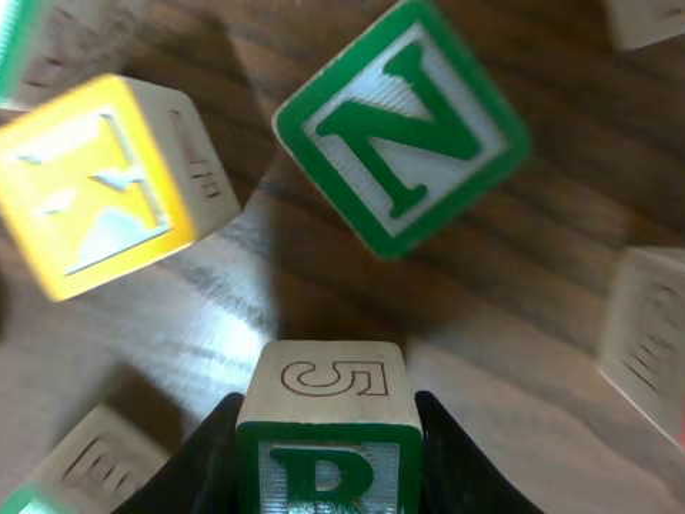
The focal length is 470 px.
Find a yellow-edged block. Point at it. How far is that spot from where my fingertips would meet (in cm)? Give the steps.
Where the fingertips would meet: pixel (314, 421), depth ≈ 9.5 cm
Yellow-edged block: pixel (102, 170), depth ≈ 7.6 cm
Ahead = object depth - fingertip depth = 7.6 - 9.5 = -1.9 cm
Right of the fingertips ≈ -3.5 cm
Down from the fingertips ≈ -4.8 cm
Distance = sqrt(ahead^2 + right^2 + down^2) = sqrt((-1.9)^2 + (-3.5)^2 + (-4.8)^2) = 6.2 cm
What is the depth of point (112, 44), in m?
0.09
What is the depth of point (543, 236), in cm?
10.3
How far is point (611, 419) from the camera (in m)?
0.11
